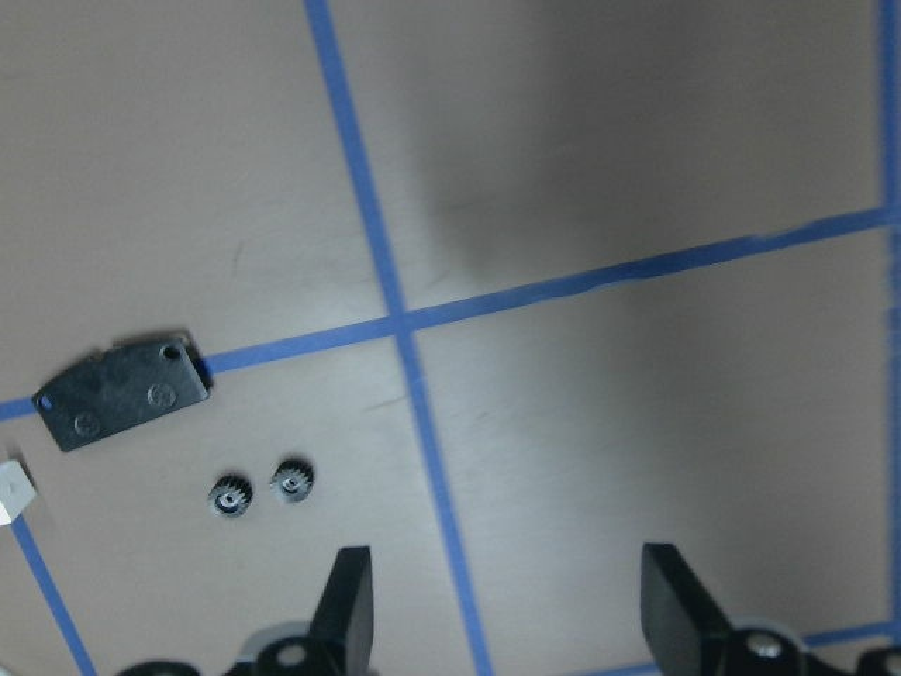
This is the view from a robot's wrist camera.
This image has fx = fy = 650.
How far is the gear at pixel (230, 499) beyond where the jaws currently end, along the gripper axis?
=> 7.7 in
How far to the side of the end effector does the gear at pixel (230, 499) lie?
=> 5.4 in to the left
